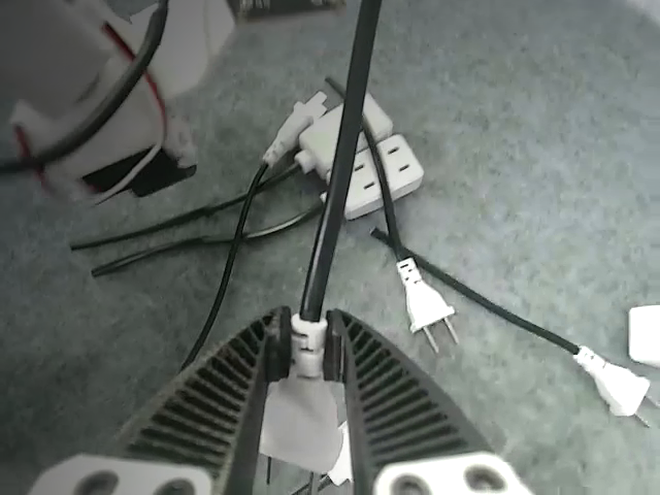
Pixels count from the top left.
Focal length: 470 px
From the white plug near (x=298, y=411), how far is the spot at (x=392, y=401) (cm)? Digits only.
4.6
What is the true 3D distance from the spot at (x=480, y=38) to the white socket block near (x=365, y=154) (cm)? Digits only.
15.5
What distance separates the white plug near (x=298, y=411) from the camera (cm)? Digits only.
13.2
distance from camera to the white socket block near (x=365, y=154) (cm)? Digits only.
26.6
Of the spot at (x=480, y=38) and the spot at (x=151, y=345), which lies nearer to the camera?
spot at (x=151, y=345)
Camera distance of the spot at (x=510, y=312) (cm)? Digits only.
26.5
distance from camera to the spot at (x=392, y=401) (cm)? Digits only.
9.4
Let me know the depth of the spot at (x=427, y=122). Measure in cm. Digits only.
30.9
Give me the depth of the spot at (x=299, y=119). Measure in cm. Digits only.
27.4
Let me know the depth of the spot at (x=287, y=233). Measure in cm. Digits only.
28.2
